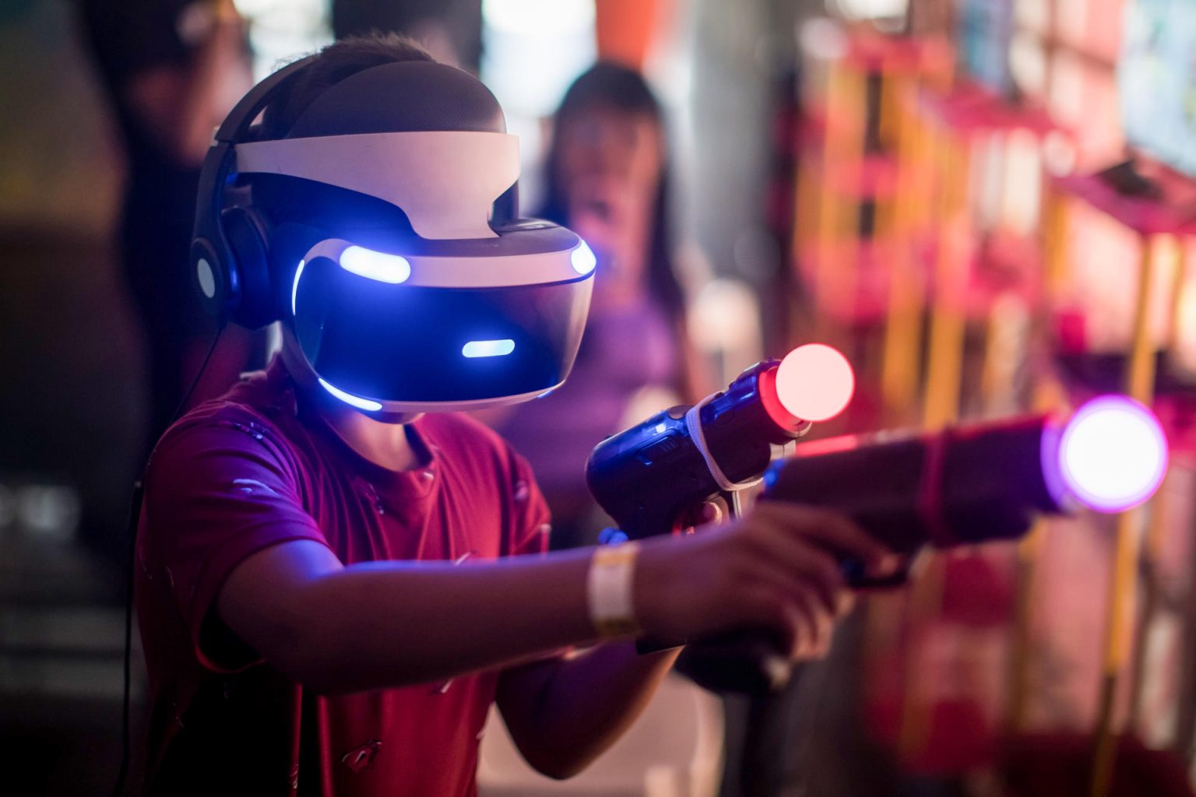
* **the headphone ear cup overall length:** 7 cm
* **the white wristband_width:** 2 cm
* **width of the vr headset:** 19 cm
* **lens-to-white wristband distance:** 86 cm
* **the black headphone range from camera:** 104 cm
